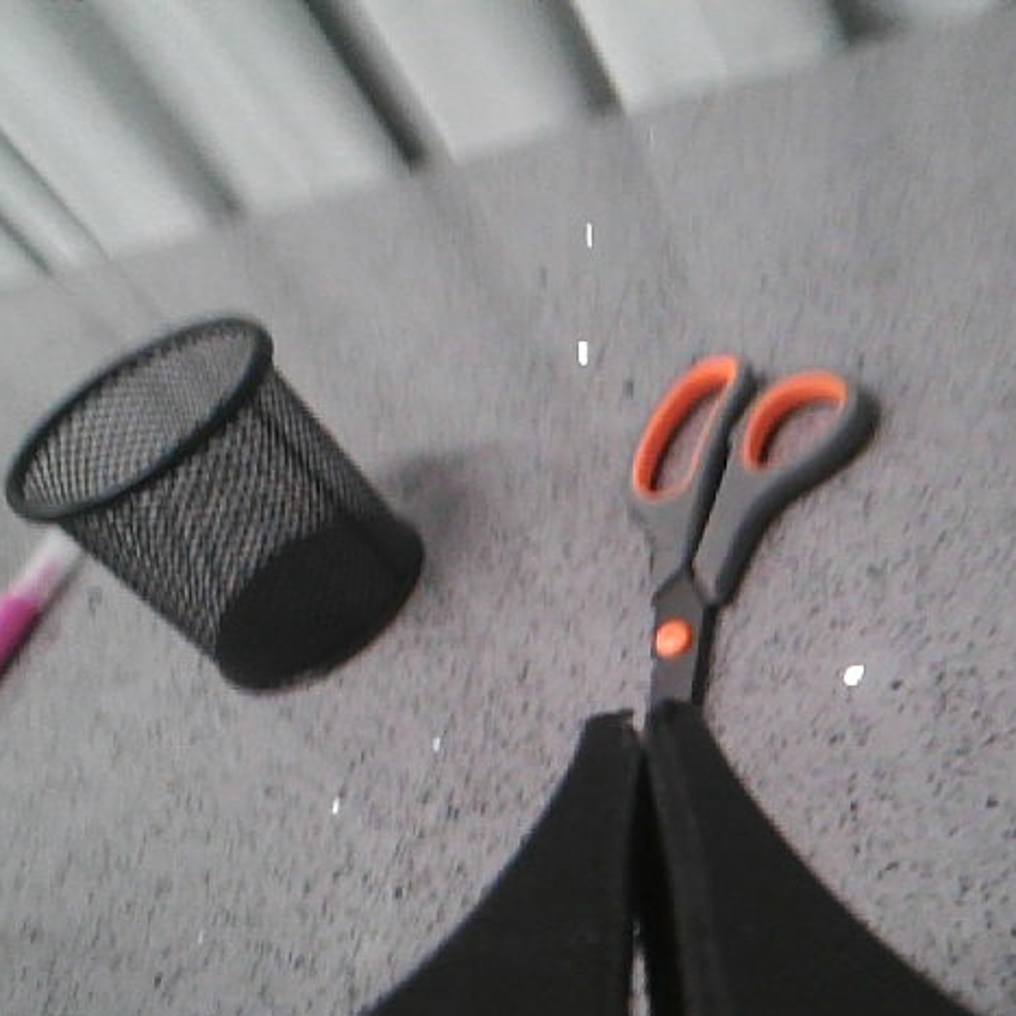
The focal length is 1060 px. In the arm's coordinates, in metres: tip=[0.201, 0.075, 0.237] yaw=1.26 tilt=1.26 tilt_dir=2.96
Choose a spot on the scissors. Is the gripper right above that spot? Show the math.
Scissors: at (705, 523)
Going straight down, the gripper lands: below the picture
Gap right in the picture ≈ -0.026 m
Gap up in the picture ≈ 0.170 m
Picture right, in the arm's axes = (cos(yaw), sin(yaw)) = (cos(1.26), sin(1.26)) = (0.306, 0.952)
Picture up, in the arm's axes = (-sin(yaw), cos(yaw)) = (-0.952, 0.306)
Move = gap right · picture right + gap up · picture up = -0.026 · (0.306, 0.952) + 0.170 · (-0.952, 0.306) = (-0.170, 0.027) m
New position = tip + move = (0.201, 0.075) + (-0.170, 0.027) = (0.031, 0.102) m
Length of the move = √((-0.170)² + 0.027²) = 0.172 m
Lined up (within 0.02 m)? 0.172 ≥ 0.02, so no
